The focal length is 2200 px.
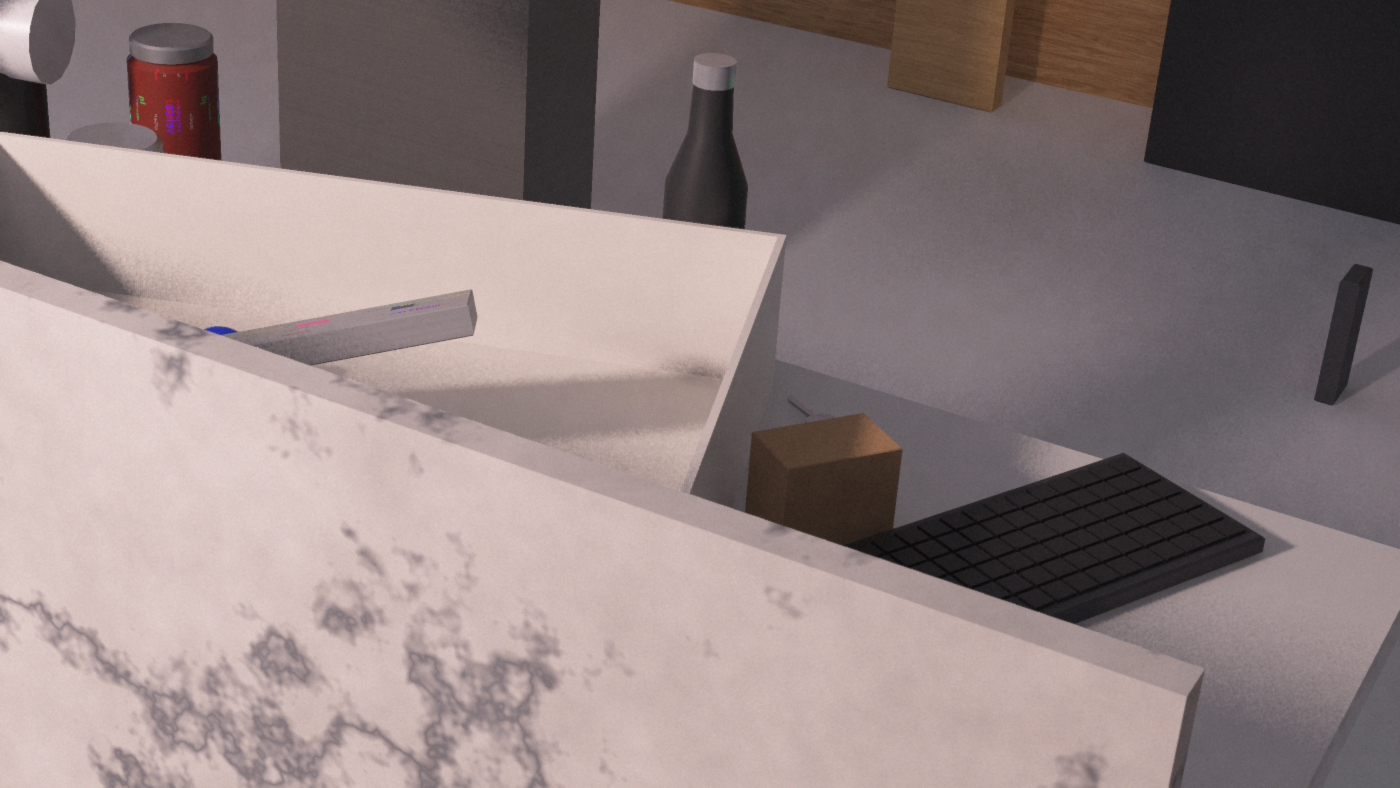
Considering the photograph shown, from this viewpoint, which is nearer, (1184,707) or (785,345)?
(1184,707)

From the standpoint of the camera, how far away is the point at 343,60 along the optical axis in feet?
10.72

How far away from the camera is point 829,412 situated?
5.172 feet

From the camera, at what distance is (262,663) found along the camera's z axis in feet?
3.19

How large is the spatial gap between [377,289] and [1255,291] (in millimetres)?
2767

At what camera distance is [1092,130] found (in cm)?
479.3

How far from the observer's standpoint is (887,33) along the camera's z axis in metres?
5.18

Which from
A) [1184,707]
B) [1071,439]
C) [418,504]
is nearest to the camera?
[1184,707]

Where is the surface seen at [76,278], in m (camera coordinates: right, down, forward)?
(-0.472, -0.087, 1.666)

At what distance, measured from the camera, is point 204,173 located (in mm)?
1607

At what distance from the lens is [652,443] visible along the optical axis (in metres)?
1.51

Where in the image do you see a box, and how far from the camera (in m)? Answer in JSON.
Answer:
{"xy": [825, 478], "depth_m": 1.373}

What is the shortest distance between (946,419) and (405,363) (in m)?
0.39

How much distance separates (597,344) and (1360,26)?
10.165 ft

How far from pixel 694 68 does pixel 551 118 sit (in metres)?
1.70

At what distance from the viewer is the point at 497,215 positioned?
1580mm

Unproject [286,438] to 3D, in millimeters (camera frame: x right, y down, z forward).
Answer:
(-171, 18, 909)

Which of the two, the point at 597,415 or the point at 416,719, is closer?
the point at 416,719
